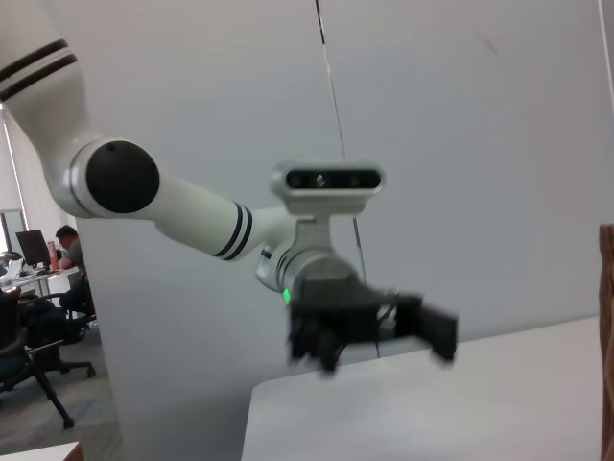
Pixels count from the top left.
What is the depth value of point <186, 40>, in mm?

838 millimeters

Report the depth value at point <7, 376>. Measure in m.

3.023 meters

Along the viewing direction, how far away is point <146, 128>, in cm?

84.4 centimeters

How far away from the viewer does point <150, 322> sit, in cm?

85.9 centimeters

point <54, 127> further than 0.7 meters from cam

no

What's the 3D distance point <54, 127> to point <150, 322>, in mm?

458 millimeters

